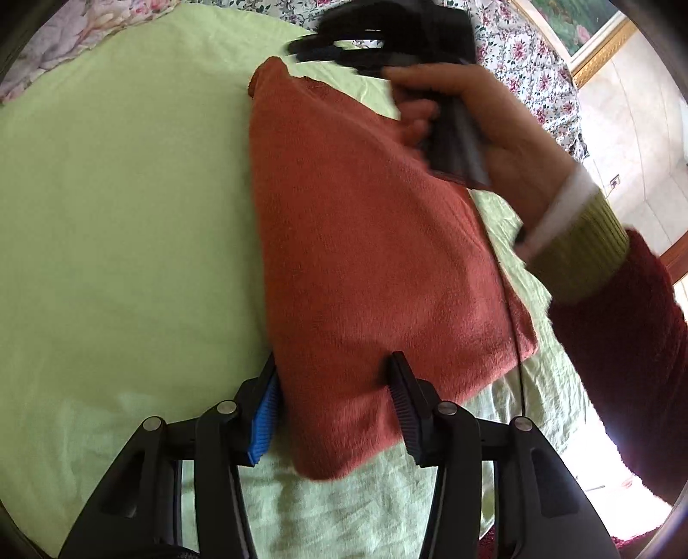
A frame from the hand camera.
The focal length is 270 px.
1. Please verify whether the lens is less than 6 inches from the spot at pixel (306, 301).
yes
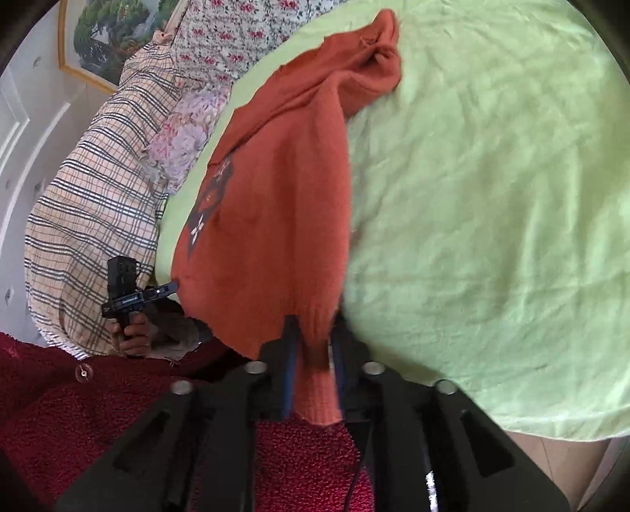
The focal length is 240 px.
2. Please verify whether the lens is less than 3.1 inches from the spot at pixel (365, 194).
no
